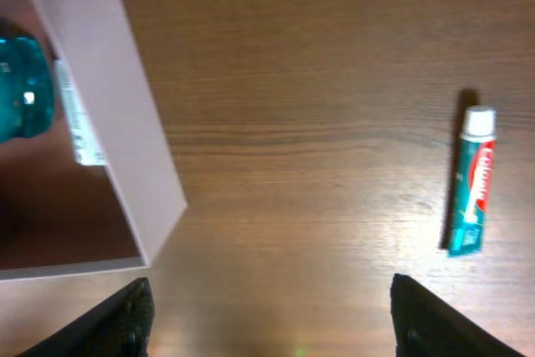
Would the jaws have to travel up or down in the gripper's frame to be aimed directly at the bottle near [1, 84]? Up.
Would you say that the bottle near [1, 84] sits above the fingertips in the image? Yes.
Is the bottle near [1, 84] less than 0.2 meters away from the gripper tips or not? No.
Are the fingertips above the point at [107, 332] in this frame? Yes.
